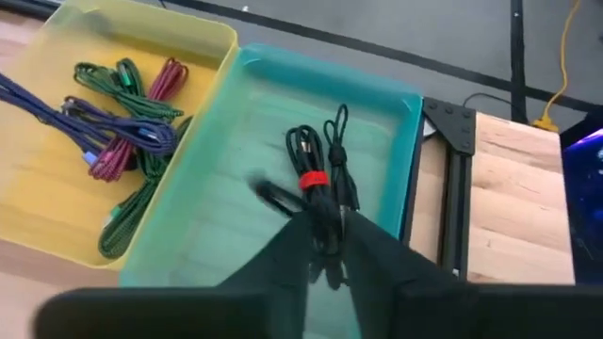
[request] how far in front of the tool tip is the teal bin near (210, 226), along the approach
Use cm.
[reply] 16.1cm
[request] how far in front of the tool tip is the yellow bin near (57, 203), along the approach
Use cm.
[reply] 16.9cm
[request] What lateral correction lines the TCP up with the yellow bin near (57, 203), in cm?
[reply] 24.6cm to the left
[request] My fingers vs the teal bin near (210, 226): how far apart, left to right, in cm?
[reply] 9.6cm to the left
[request] Find how much the teal bin near (210, 226) is above or below the end effector axis, per the wrist camera. Use cm.
[reply] 9.7cm down
